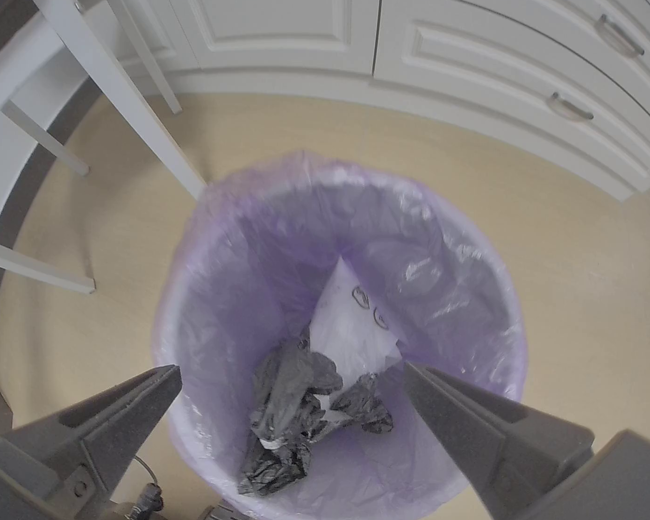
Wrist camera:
point (467,372) depth value:
0.151 m
distance from camera to point (247,256):
0.162 m
Euclidean point (237,139)–point (247,256):
0.419 m
camera depth of point (199,181):
0.317 m
real distance point (83,193) to point (417,336):
0.791 m
point (461,96) depth beyond point (417,336):
0.192 m
Euclidean distance point (467,372) to point (461,96):
0.491 m
